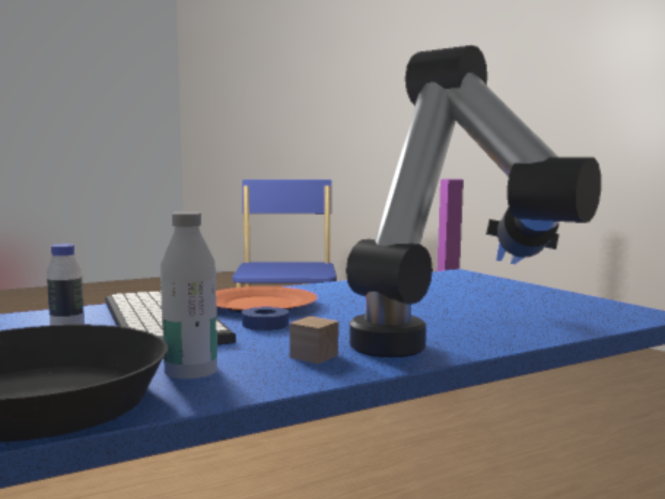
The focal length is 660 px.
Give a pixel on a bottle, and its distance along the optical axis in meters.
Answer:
(64, 286), 0.888 meters

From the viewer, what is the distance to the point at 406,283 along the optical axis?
0.760 meters

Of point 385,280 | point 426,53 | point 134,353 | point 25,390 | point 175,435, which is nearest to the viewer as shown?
point 175,435

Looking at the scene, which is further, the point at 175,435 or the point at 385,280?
the point at 385,280

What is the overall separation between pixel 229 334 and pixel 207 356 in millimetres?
124

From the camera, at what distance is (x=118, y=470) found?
197.0cm

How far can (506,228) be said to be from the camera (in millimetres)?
853

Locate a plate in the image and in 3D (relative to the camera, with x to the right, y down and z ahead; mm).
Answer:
(263, 298), at (-114, 81, 1081)

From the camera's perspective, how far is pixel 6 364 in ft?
2.250

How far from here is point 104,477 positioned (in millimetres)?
1922

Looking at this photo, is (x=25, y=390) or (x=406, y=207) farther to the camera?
(x=406, y=207)

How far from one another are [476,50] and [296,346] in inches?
16.64

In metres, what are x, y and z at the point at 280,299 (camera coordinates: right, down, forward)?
(-0.085, 0.082, 1.070)

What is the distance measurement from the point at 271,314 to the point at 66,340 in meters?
0.279

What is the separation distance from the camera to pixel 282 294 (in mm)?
1095

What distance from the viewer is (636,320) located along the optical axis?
97.0cm

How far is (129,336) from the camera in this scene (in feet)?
2.323

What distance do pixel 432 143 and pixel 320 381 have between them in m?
0.321

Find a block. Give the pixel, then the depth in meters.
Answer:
(314,339), 0.741 meters

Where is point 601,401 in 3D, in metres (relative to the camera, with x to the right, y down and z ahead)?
(1.066, 0.605, 2.610)
